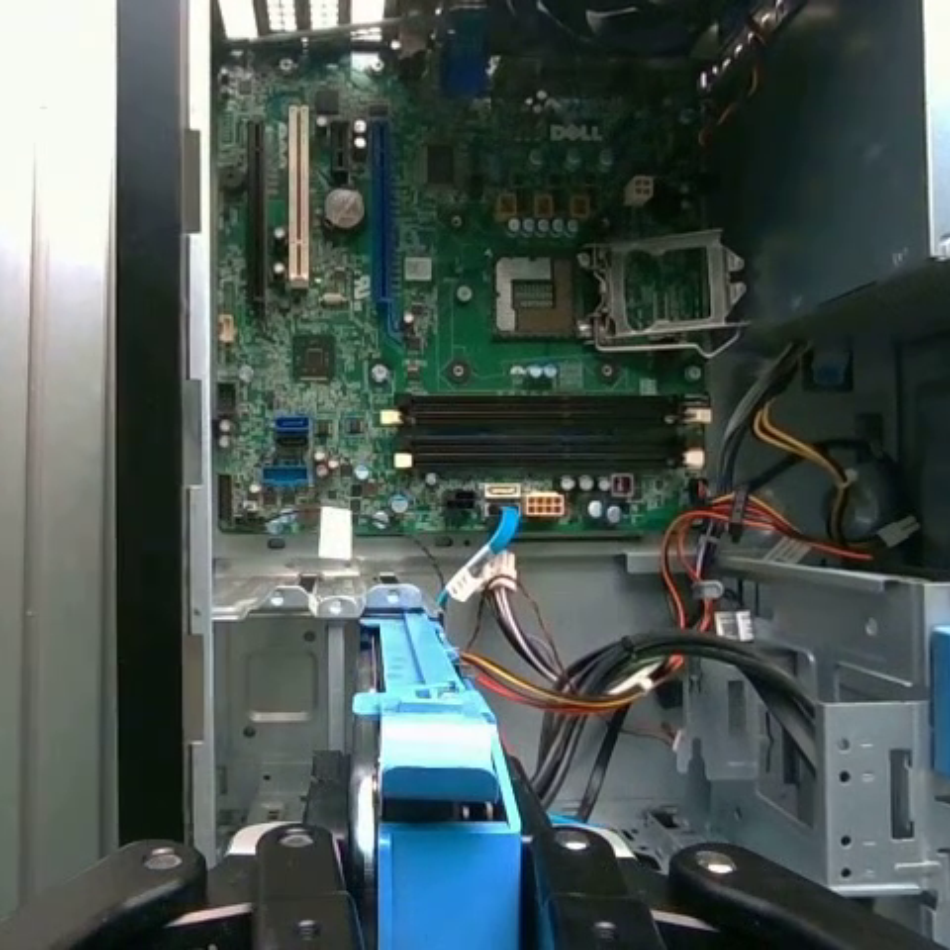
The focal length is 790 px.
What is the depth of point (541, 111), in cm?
39.0
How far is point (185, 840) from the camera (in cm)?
22.4
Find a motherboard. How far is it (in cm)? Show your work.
Pixel: (475, 291)
Endpoints: (475, 528), (478, 95)
Apparent span = sqrt((478 - 475)^2 + (528 - 95)^2) = 433 px
Real span: about 21.7 cm
Distance from the camera = focal length * real span / apparent span = 790 * 21.7 / 433 = 39.6 cm
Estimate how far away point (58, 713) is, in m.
0.394
